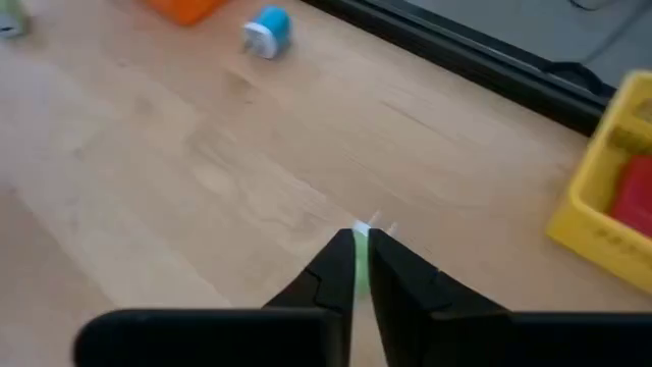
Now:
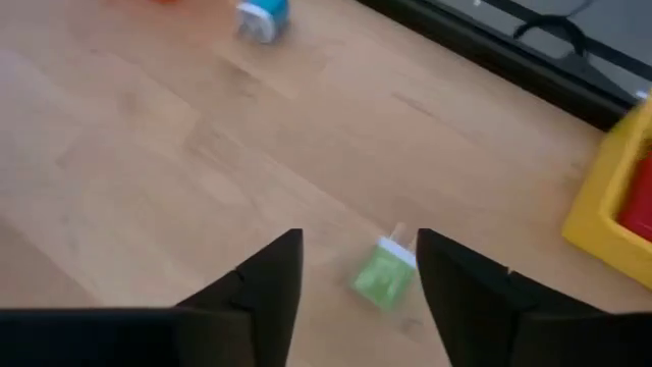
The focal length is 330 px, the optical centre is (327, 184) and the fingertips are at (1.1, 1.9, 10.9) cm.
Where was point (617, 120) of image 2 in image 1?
[598, 122]
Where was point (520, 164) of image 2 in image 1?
[505, 166]
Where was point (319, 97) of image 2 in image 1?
[314, 104]
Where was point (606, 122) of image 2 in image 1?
[589, 127]
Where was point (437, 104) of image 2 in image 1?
[426, 112]
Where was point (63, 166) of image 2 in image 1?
[78, 157]
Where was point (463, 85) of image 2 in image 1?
[451, 96]
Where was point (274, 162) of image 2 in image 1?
[268, 161]
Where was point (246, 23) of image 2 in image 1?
[250, 40]
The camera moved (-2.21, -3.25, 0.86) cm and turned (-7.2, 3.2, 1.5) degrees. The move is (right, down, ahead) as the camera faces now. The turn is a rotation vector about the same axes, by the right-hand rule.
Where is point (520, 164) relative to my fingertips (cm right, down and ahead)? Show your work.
In image 1: (505, 166)
Lens distortion: small
With the camera's turn undone = (505, 166) rotated by (7.2, -3.2, -1.5) degrees = (483, 121)
Parallax in y = 121 - 164 = -43 px
Pixels from centre = 121 - 184 = -63 px
Depth = (focal length · move down - pixels from centre · move ahead) / parallax = (330 · (-3.25) - (-63) · 0.86) / (-43) = (-1072.5 - (-54.18)) / (-43) = -1018.32 / (-43) = 23.7 cm
Right of the camera = (x - centre x) · depth / focal length = (520 - 327) · 23.7 / 330 = 13.9 cm
Down from the camera = (y - centre y) · depth / focal length = (164 - 184) · 23.7 / 330 = -1.4 cm
Offset = (right, down, depth) - fingertips = (13.9, -1.4, 23.7) - (1.1, 1.9, 10.9) = (12.8, -3.3, 12.8) cm
Between the fingers? no
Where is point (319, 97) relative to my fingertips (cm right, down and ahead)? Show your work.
In image 1: (314, 104)
Lens distortion: small
With the camera's turn undone = (314, 104) rotated by (7.2, -3.2, -1.5) degrees = (292, 59)
Parallax in y = 59 - 97 = -38 px
Pixels from centre = 59 - 184 = -125 px
Depth = (focal length · move down - pixels from centre · move ahead) / parallax = (330 · (-3.25) - (-125) · 0.86) / (-38) = (-1072.5 - (-107.5)) / (-38) = -965 / (-38) = 25.4 cm
Right of the camera = (x - centre x) · depth / focal length = (319 - 327) · 25.4 / 330 = -0.6 cm
Down from the camera = (y - centre y) · depth / focal length = (97 - 184) · 25.4 / 330 = -6.7 cm
Offset = (right, down, depth) - fingertips = (-0.6, -6.7, 25.4) - (1.1, 1.9, 10.9) = (-1.7, -8.6, 14.5) cm
Between the fingers? no
